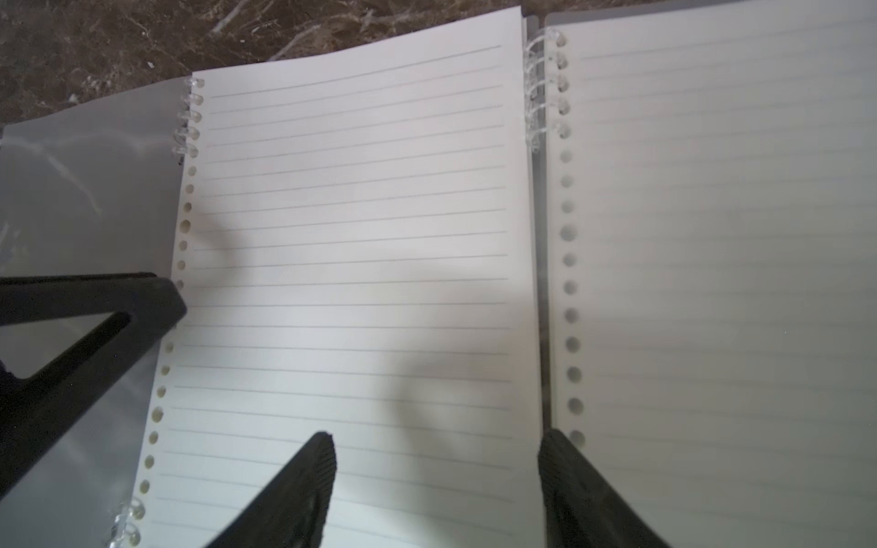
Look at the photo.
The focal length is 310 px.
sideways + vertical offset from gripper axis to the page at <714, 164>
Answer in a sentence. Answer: Move the gripper 0.098 m to the right and 0.071 m up.
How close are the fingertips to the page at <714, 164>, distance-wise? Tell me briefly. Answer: roughly 0.131 m
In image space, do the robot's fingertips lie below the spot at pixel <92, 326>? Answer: Yes.
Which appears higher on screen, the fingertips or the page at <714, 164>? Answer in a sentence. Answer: In the image, the page at <714, 164> appears higher than the fingertips.
